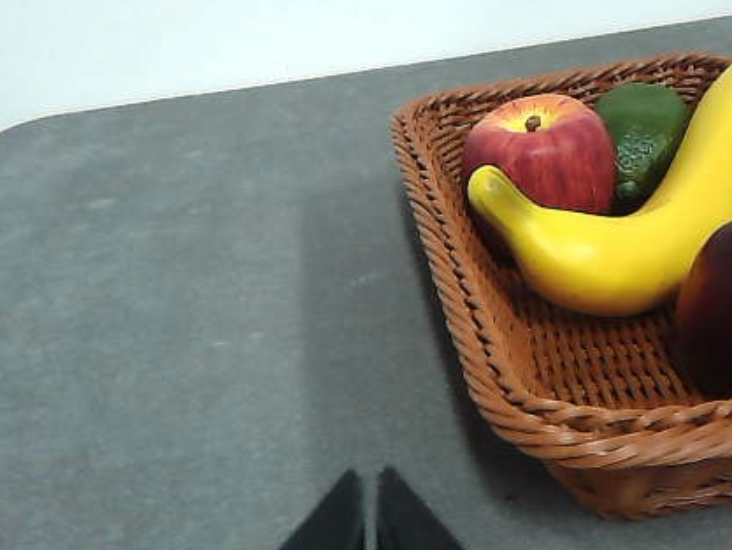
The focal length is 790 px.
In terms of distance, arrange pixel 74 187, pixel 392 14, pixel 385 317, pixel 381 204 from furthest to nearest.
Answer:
pixel 392 14 → pixel 74 187 → pixel 381 204 → pixel 385 317

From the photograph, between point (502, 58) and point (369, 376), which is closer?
point (369, 376)

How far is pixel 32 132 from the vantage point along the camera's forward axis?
68.2cm

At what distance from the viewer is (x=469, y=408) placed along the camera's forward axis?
31.2 cm

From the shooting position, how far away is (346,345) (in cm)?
35.9

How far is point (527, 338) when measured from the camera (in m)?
0.33

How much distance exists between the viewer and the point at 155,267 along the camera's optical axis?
443 millimetres

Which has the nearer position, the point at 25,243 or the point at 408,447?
the point at 408,447

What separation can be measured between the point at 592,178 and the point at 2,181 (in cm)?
43.9

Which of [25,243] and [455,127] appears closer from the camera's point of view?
[455,127]

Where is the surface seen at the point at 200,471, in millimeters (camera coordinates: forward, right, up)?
(300, -62, -74)

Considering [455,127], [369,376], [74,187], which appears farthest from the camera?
[74,187]

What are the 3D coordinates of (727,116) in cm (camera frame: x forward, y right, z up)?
(35.6, 16.0, 7.0)

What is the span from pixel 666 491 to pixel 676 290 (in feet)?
0.33

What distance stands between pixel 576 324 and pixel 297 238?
0.595ft

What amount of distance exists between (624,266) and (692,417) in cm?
10.5

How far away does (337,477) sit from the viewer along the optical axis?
11.34 inches

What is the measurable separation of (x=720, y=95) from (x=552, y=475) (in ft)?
0.70

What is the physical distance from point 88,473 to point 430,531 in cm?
24.2

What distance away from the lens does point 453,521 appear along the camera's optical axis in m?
0.27

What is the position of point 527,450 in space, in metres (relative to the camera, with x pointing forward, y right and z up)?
(0.213, 0.044, -0.047)

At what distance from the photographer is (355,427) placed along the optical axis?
0.31 metres

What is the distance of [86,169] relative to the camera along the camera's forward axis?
1.935 feet
